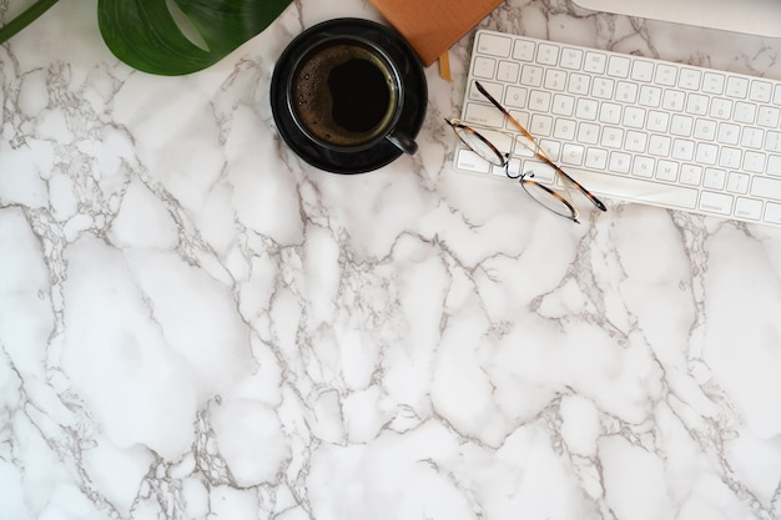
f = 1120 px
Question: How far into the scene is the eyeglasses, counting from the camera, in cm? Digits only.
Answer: 85.5

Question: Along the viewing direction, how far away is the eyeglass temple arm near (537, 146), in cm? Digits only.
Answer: 85.6

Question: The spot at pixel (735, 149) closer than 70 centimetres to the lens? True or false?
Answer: False

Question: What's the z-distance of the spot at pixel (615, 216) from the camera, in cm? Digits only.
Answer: 86.9

